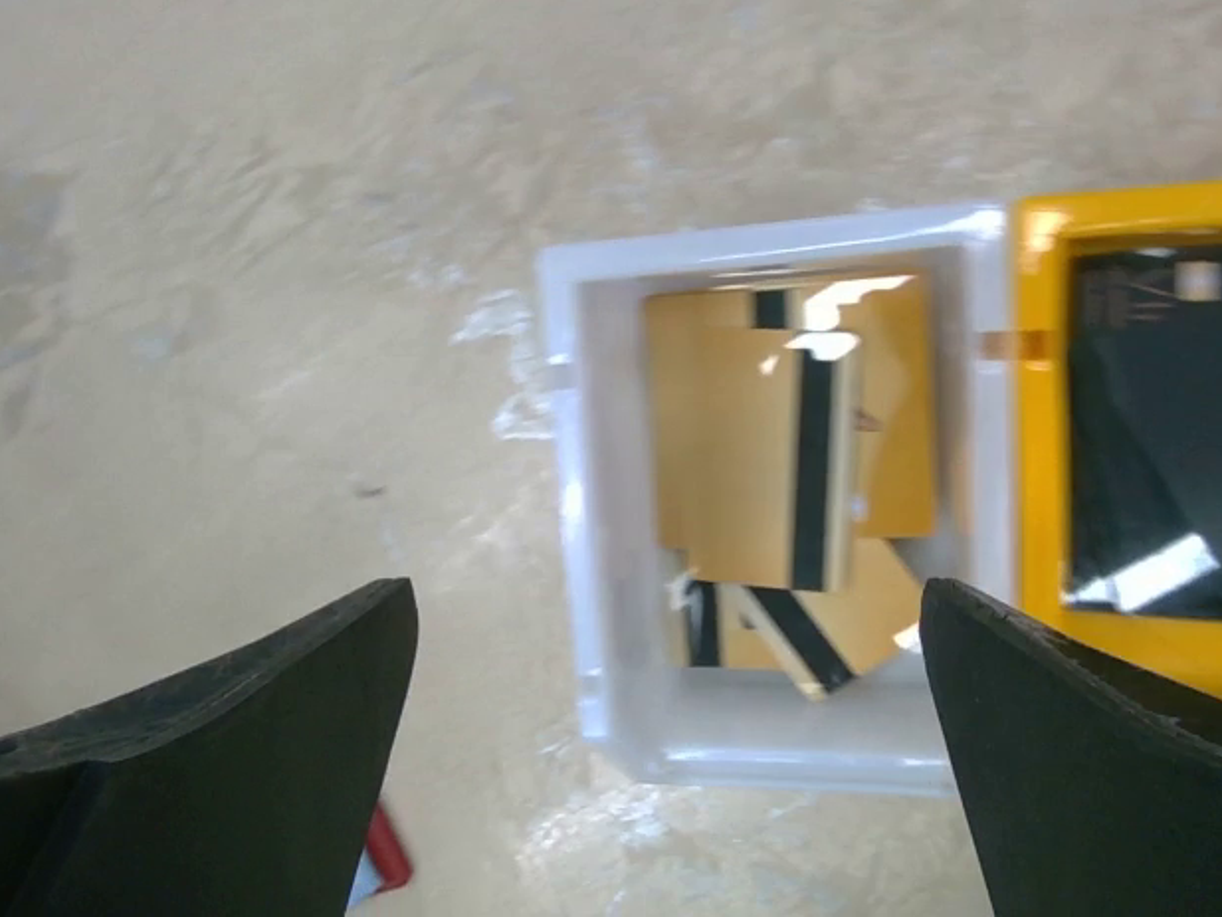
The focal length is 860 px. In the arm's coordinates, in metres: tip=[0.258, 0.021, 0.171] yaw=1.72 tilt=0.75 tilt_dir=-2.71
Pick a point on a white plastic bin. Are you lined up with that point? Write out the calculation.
White plastic bin: at (700, 727)
Going straight down, the gripper lands at: (779, 491)
Error right in the image ≈ -0.025 m
Error up in the image ≈ -0.081 m
Image right, in the arm's axes = (cos(yaw), sin(yaw)) = (cos(1.72), sin(1.72)) = (-0.149, 0.989)
Image up, in the arm's axes = (-sin(yaw), cos(yaw)) = (-0.989, -0.149)
Move = error right × image right + error up × image up = -0.025 × (-0.149, 0.989) + (-0.081) × (-0.989, -0.149) = (0.084, -0.013) m
Goal = tip + move = (0.258, 0.021) + (0.084, -0.013) = (0.342, 0.008) m
Length of the move = √(0.084² + (-0.013)²) = 0.085 m
Lined up (within 0.02 m)? 0.085 ≥ 0.02, so no
